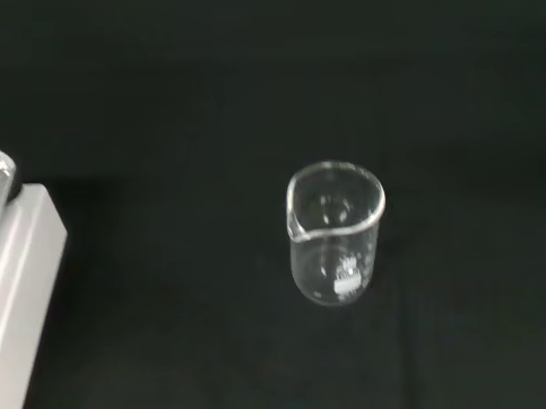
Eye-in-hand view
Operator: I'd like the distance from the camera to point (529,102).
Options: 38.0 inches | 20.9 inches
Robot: 20.9 inches
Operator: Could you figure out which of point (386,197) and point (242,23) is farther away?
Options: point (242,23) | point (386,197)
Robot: point (242,23)
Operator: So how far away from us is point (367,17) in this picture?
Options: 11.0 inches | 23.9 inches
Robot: 23.9 inches
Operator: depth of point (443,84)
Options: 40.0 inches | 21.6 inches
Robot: 21.6 inches
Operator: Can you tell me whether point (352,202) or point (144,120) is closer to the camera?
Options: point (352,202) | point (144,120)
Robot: point (352,202)
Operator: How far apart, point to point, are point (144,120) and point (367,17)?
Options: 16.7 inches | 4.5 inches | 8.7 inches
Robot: 8.7 inches
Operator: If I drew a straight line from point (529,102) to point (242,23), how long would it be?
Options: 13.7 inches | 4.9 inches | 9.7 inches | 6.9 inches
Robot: 9.7 inches
